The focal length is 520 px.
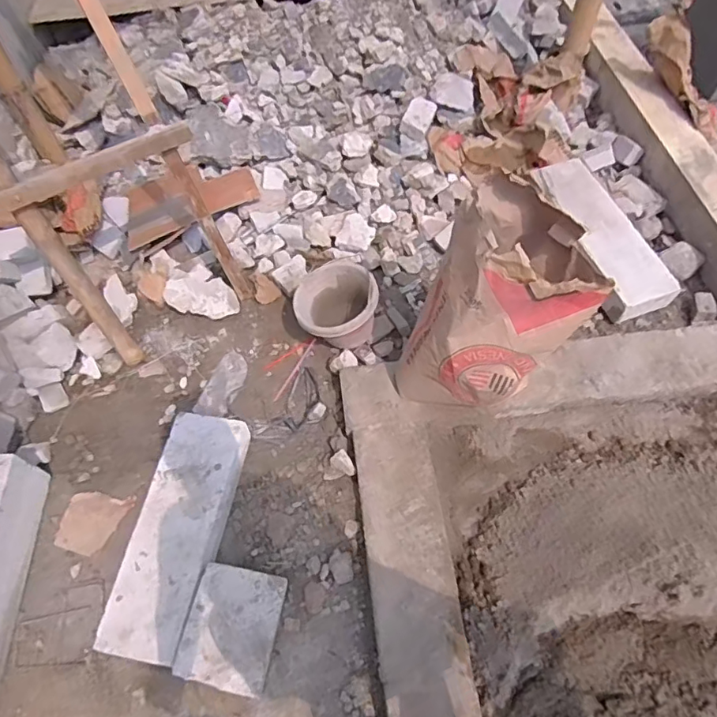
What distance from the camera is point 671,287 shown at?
159.9 centimetres

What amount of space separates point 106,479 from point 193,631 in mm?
519

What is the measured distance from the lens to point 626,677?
119.3 centimetres

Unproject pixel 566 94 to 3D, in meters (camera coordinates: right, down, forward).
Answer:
(0.808, -1.026, 2.037)

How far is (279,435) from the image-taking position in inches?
60.60

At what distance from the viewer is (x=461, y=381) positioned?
1275 millimetres

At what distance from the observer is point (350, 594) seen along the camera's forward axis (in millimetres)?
1306

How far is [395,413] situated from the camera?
146.2 centimetres

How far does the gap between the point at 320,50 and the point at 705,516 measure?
6.625 ft

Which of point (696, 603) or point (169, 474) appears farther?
point (169, 474)

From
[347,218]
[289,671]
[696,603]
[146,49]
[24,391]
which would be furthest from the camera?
[146,49]

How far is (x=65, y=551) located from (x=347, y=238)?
49.29 inches

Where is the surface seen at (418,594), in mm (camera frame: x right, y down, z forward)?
(139, 551, 1222)

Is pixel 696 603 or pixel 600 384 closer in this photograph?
pixel 696 603

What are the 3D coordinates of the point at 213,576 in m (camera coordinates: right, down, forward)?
(-0.343, 0.517, 1.242)

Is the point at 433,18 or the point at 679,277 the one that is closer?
the point at 679,277

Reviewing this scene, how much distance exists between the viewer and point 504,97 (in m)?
2.11

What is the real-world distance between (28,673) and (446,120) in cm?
215.6

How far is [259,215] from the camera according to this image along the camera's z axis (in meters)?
1.86

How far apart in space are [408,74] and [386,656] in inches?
78.77

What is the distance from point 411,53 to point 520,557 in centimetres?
191.0

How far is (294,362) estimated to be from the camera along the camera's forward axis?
5.416ft

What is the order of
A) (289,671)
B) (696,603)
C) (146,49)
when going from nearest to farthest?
(696,603)
(289,671)
(146,49)
